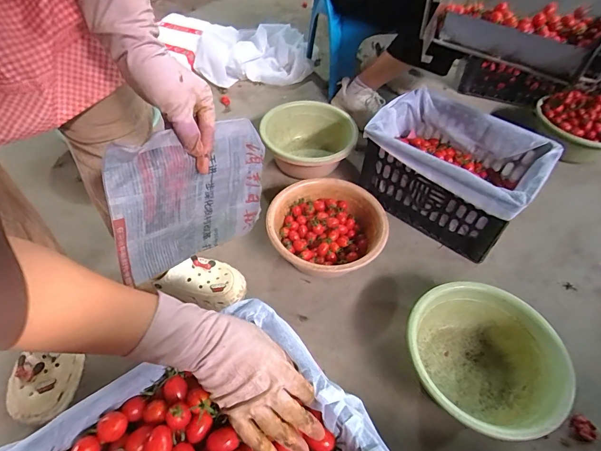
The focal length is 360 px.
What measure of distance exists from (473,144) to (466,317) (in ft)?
1.492

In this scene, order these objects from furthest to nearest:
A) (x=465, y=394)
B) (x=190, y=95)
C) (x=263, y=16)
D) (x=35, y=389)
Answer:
(x=263, y=16) → (x=465, y=394) → (x=35, y=389) → (x=190, y=95)

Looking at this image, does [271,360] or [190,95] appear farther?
[190,95]

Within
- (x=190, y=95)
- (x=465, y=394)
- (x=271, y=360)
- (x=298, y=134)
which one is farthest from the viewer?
(x=298, y=134)

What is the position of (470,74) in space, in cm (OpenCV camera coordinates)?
(66.7, -59.3, 145.1)

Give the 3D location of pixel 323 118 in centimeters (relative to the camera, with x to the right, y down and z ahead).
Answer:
(6.8, -32.9, 112.7)

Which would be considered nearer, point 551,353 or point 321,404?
point 321,404

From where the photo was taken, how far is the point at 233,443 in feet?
1.223

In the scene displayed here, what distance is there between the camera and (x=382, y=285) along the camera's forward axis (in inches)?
32.94

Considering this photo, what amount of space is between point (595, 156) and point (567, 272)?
397 millimetres

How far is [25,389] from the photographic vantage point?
591mm

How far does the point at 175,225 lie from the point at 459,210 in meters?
0.644

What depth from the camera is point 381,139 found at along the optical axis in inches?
32.92

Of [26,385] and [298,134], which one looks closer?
[26,385]

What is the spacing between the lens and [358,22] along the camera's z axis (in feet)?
3.846

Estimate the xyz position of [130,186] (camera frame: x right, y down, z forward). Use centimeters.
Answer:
(-18.7, -4.3, 39.1)

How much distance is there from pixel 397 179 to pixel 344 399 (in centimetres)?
62.7

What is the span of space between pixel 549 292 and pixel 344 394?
0.681 m

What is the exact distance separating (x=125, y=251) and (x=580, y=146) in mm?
1198

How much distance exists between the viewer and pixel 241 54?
1.369 metres

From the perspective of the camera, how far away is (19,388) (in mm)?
593

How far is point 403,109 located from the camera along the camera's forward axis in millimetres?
978

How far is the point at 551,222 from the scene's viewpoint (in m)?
0.907
